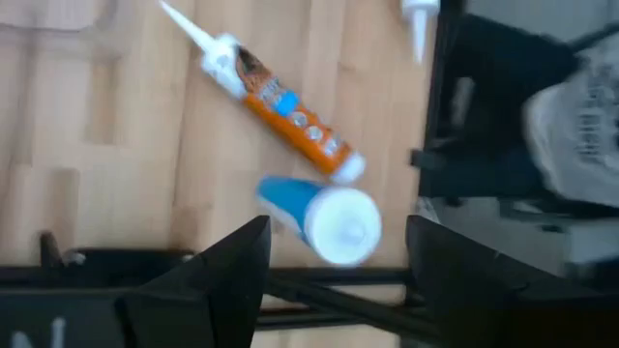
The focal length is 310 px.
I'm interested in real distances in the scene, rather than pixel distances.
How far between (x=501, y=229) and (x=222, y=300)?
1.872 feet

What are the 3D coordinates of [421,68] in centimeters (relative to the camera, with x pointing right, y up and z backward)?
(16.0, 16.0, -45.8)

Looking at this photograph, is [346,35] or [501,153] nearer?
[346,35]

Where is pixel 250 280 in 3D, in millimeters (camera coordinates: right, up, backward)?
(-16, -27, -81)

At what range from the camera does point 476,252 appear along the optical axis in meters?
0.08

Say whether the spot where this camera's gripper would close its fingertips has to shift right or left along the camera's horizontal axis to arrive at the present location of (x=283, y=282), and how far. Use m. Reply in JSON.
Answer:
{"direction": "left", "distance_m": 0.043}

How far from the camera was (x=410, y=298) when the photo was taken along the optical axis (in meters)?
0.45

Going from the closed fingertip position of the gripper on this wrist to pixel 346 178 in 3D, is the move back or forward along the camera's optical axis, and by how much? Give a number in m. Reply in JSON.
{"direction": "forward", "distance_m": 0.272}

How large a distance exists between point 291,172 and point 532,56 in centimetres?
45.7

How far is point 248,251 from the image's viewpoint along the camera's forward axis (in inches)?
3.06

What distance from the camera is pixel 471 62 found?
48.1 cm

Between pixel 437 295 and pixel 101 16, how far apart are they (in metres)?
0.40

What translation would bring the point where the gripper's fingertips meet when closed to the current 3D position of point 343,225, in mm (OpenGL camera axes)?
(8, -8, -68)

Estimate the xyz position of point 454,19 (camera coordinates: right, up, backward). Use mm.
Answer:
(209, 232, -457)

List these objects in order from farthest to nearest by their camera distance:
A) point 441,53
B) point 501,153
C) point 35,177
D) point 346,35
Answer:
point 501,153, point 441,53, point 346,35, point 35,177

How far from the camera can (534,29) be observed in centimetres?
51.9

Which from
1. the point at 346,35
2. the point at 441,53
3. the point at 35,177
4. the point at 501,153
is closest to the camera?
the point at 35,177

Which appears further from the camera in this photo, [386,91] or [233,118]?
[386,91]

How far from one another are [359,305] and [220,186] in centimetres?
20.7

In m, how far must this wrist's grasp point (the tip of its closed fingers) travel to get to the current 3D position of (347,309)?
0.24

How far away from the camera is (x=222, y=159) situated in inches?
14.72

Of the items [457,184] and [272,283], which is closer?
[272,283]

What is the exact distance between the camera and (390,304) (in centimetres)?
45.0

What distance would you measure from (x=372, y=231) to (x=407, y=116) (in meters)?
0.32

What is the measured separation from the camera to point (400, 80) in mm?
448

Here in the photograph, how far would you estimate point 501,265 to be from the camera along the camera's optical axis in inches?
2.71

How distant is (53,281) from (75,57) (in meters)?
0.23
